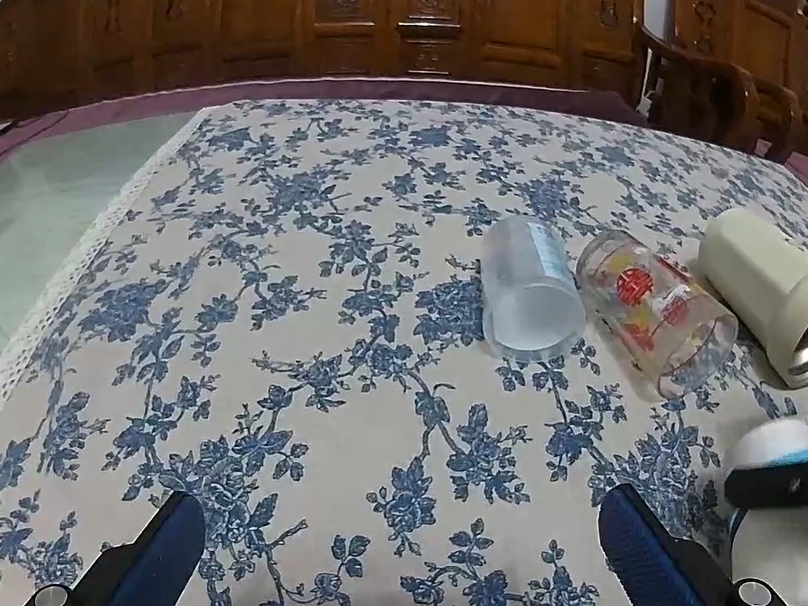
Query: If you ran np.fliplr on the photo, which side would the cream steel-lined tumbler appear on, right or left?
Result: left
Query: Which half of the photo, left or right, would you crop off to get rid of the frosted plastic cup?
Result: right
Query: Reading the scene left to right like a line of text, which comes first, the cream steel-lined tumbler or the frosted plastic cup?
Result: the frosted plastic cup
